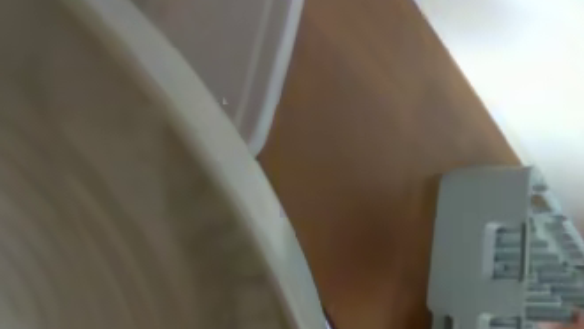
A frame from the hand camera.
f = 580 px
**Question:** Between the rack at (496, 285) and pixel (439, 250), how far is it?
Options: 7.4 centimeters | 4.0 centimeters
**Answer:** 7.4 centimeters

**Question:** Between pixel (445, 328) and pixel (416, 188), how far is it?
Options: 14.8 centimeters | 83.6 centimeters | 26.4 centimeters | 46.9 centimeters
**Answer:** 14.8 centimeters

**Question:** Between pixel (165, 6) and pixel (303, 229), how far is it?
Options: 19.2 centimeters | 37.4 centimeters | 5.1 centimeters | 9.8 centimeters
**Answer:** 19.2 centimeters

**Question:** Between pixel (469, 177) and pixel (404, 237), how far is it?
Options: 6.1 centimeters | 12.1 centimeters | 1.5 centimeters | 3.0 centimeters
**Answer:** 12.1 centimeters

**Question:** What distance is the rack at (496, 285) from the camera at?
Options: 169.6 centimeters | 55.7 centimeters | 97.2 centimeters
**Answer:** 55.7 centimeters

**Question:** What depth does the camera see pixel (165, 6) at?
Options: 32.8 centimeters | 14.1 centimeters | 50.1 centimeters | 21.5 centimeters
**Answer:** 32.8 centimeters

